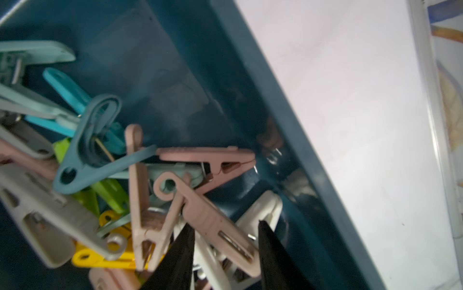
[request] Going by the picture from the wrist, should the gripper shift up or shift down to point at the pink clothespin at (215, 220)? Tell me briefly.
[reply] It's up.
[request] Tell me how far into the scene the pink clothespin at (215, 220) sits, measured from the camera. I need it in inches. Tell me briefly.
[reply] Roughly 3 inches from the viewpoint.
